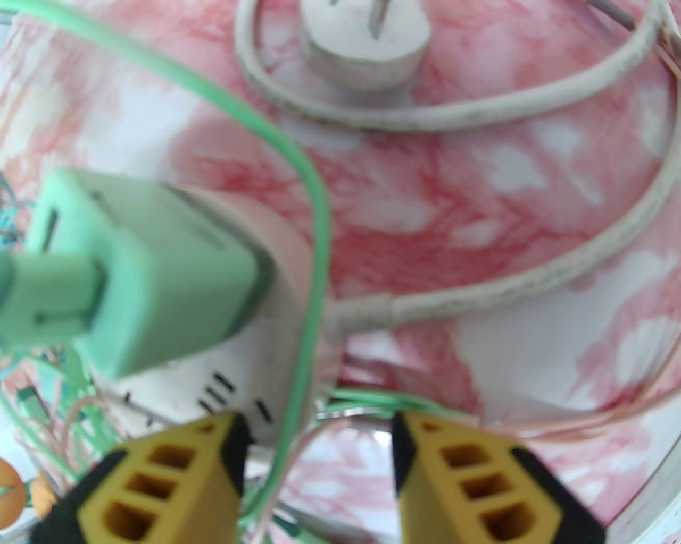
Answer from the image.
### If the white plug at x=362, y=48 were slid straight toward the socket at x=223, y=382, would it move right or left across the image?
left

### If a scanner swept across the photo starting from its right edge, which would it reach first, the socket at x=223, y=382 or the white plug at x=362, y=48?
the white plug

